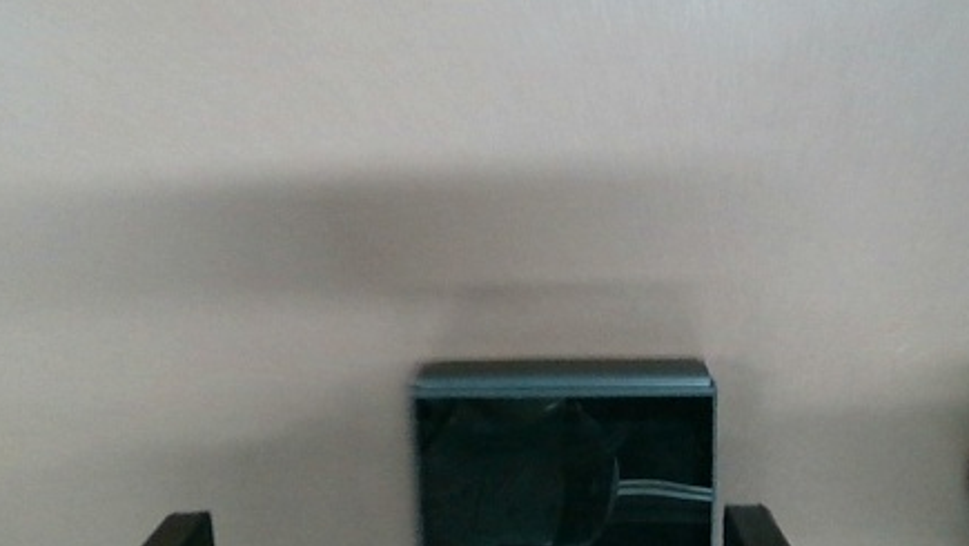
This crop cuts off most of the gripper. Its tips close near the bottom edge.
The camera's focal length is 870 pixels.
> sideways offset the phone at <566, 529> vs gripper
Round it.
Right: 2 centimeters.
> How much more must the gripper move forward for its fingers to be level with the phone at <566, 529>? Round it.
3 centimeters.
